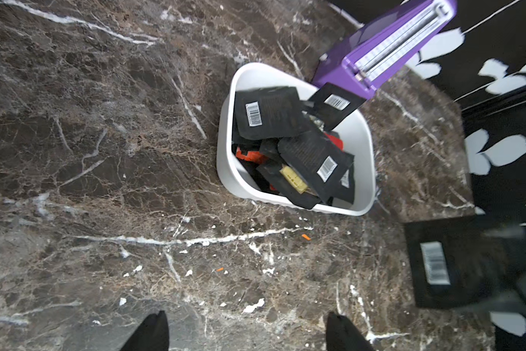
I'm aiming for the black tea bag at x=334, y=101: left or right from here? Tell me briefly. Right, that's it.
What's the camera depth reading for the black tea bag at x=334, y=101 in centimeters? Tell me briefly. 38 centimeters, roughly.
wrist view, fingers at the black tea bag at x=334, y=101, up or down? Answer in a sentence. It has to go up to point at the black tea bag at x=334, y=101.
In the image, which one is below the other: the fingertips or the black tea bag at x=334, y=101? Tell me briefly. In the image, the fingertips are below the black tea bag at x=334, y=101.
